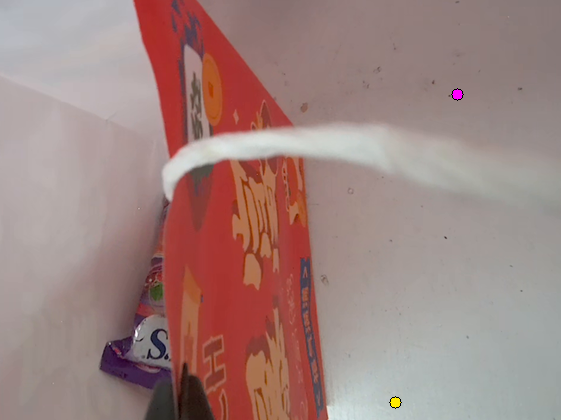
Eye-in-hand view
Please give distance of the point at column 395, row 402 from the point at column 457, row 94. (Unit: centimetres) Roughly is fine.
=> 22
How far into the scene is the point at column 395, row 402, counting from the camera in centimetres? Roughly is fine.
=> 34
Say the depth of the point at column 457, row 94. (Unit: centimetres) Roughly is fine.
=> 35
